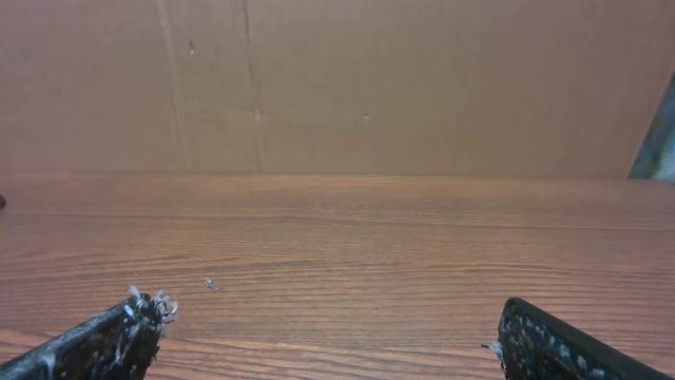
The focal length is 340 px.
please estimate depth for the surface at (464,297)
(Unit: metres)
0.349 metres.
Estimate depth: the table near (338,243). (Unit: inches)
17.3 inches.
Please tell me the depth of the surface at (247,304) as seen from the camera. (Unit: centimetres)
34.5 centimetres.
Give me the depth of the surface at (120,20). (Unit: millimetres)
552 millimetres.
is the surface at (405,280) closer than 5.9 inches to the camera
No.
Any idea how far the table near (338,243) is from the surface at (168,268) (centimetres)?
20.4 centimetres.
